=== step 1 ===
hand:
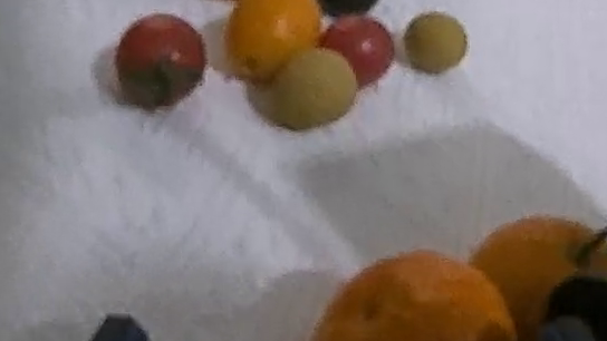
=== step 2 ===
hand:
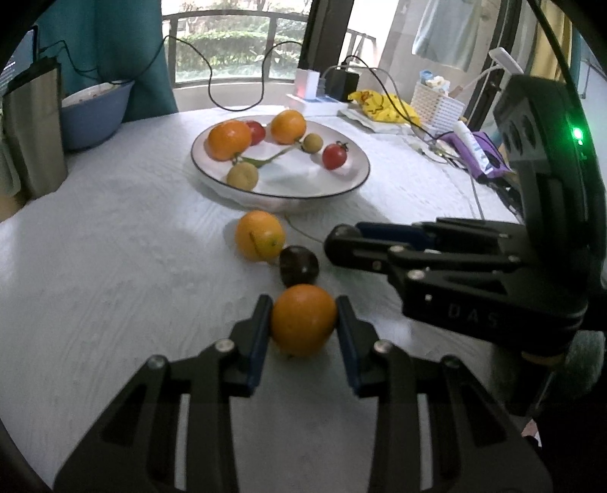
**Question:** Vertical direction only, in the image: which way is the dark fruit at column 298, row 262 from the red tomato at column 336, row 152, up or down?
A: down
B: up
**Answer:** A: down

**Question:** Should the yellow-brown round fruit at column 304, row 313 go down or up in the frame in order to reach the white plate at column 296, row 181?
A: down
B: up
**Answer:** B: up

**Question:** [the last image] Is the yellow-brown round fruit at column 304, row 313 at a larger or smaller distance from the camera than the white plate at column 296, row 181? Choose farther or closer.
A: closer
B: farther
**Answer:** A: closer

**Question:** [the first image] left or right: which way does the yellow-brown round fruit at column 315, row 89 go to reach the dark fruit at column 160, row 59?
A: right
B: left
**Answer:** B: left

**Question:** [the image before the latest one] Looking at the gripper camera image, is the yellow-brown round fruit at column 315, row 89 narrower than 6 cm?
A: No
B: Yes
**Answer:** B: Yes

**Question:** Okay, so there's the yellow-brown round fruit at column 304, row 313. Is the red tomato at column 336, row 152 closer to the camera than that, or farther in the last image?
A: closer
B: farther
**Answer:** B: farther

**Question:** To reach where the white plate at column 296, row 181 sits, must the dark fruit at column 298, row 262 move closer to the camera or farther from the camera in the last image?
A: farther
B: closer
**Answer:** A: farther

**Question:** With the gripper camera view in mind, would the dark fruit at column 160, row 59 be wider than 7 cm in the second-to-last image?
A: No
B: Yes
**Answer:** A: No

